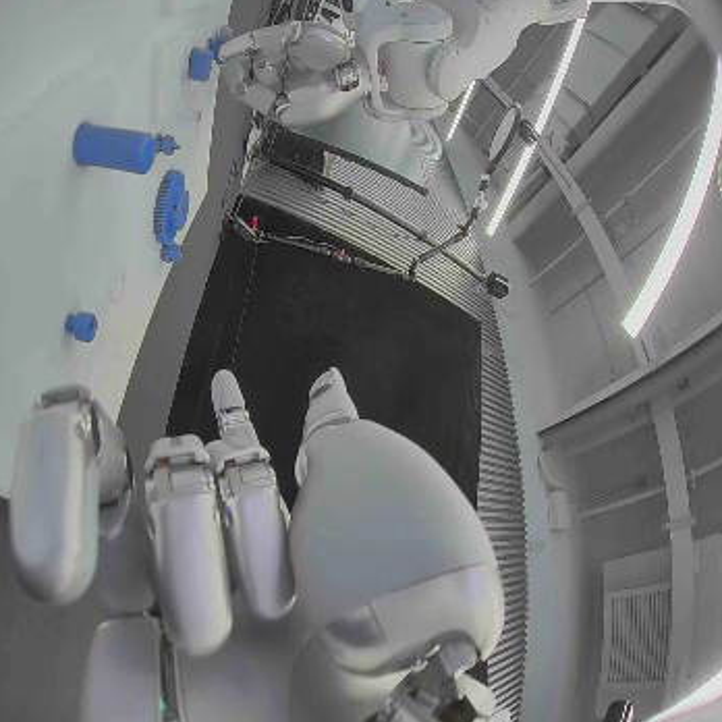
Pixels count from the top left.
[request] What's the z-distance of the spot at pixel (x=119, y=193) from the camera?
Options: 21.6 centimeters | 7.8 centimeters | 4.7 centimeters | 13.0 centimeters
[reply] 13.0 centimeters
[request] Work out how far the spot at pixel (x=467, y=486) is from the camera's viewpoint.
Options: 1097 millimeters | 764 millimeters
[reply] 1097 millimeters
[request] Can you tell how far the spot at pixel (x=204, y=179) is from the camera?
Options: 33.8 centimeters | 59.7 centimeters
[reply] 33.8 centimeters
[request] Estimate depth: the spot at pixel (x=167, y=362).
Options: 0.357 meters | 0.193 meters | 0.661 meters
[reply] 0.357 meters
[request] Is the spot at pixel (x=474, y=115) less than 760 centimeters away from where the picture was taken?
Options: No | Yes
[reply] Yes
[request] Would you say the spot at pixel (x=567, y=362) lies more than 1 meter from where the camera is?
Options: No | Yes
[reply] Yes
